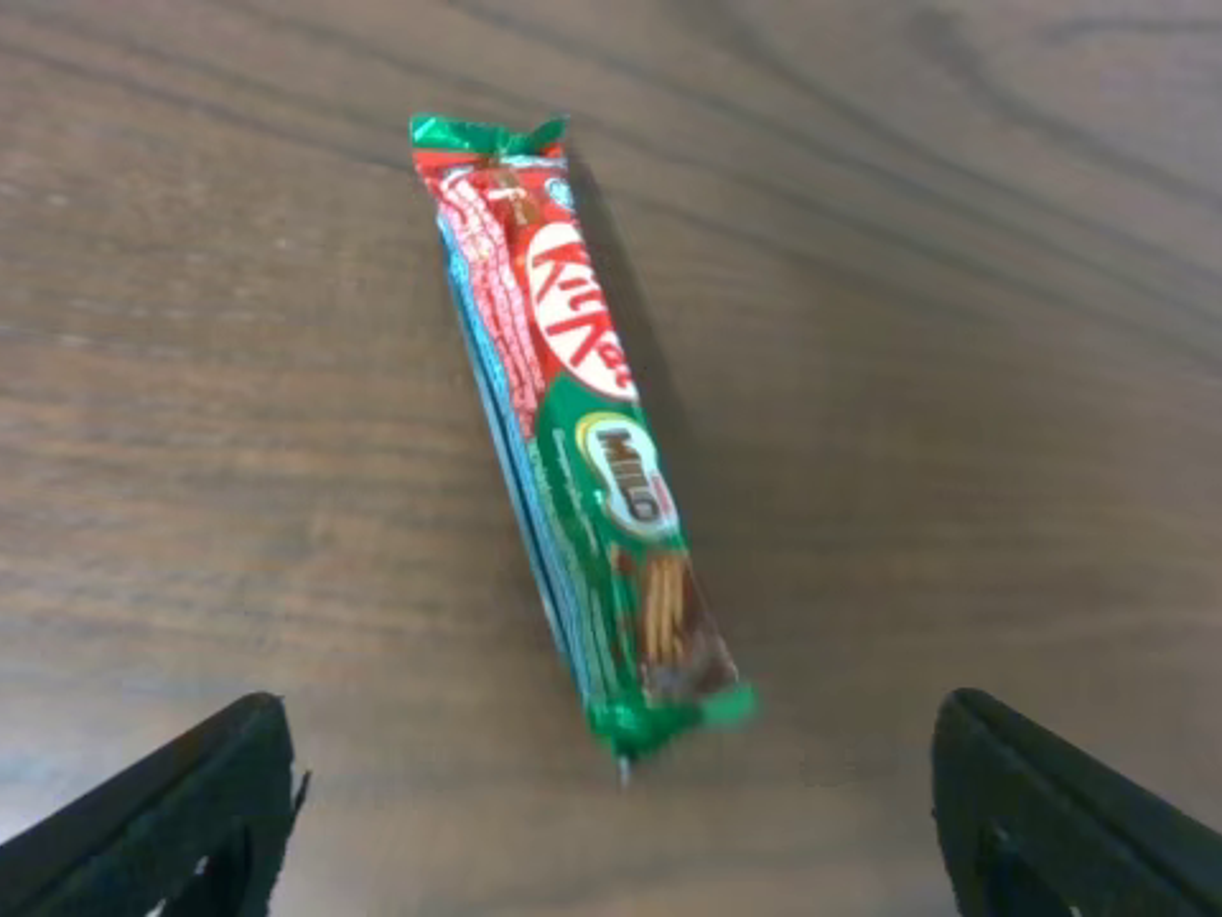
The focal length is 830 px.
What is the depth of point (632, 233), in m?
0.207
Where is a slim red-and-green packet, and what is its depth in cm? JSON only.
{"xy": [630, 620], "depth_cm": 16.2}
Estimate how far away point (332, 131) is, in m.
0.195
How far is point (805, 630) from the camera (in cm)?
19.4
